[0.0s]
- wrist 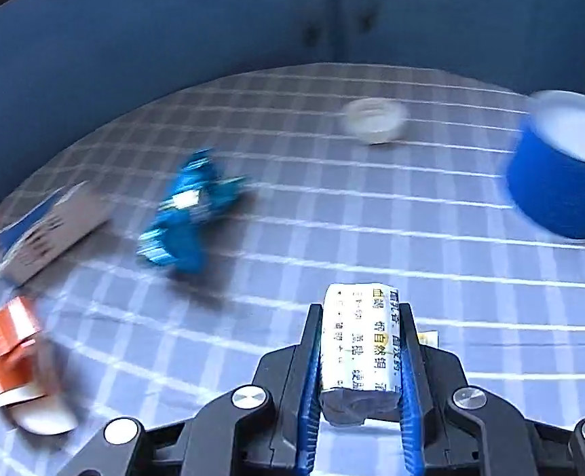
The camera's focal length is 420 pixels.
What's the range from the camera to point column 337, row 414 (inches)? 4.0 inches
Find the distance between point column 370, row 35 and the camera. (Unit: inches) 16.0 inches
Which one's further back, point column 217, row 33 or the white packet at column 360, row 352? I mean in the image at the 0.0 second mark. Point column 217, row 33
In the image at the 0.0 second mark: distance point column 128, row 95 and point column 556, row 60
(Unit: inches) 27.9 inches
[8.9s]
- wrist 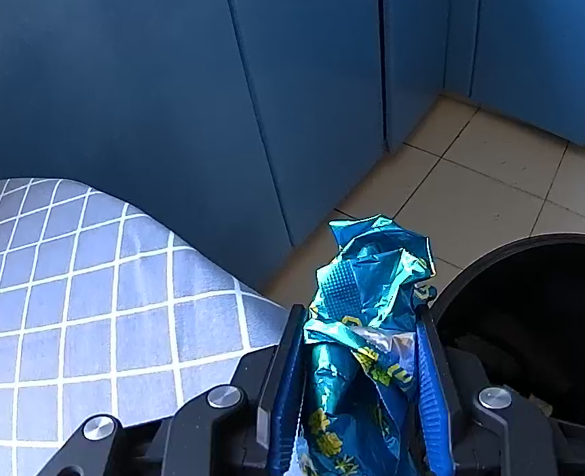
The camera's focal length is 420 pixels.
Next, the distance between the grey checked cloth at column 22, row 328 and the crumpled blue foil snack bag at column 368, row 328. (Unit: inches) 6.1 inches
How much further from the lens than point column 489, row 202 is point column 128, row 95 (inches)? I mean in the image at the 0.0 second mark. 4.4 inches
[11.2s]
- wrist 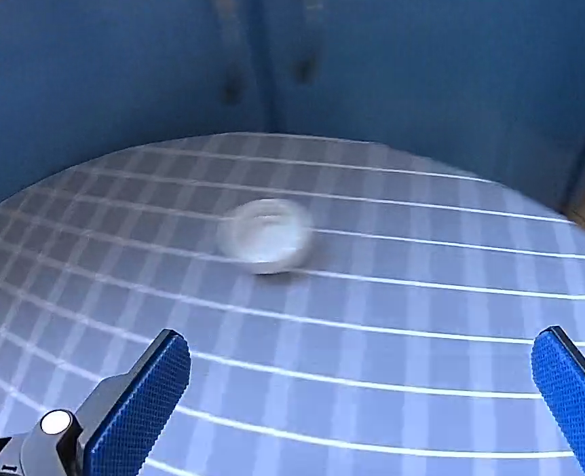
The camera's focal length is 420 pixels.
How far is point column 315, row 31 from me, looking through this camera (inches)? 12.2 inches
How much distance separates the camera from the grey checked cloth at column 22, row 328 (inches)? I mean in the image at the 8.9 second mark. 6.3 inches
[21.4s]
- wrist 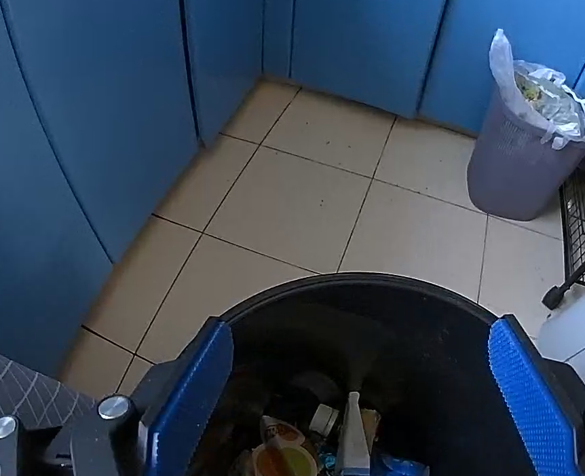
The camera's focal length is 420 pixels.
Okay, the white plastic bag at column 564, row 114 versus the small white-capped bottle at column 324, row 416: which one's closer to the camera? The small white-capped bottle
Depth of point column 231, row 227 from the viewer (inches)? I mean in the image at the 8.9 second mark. 26.9 inches
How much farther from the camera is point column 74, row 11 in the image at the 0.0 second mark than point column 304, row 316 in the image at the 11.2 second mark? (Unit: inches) 3.2 inches
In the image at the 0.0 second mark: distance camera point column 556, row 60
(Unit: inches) 23.9 inches
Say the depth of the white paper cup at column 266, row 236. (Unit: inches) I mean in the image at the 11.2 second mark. 7.9 inches
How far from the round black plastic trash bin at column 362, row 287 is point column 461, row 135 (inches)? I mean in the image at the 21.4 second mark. 40.7 inches
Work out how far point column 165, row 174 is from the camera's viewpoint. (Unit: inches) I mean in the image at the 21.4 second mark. 34.0 inches
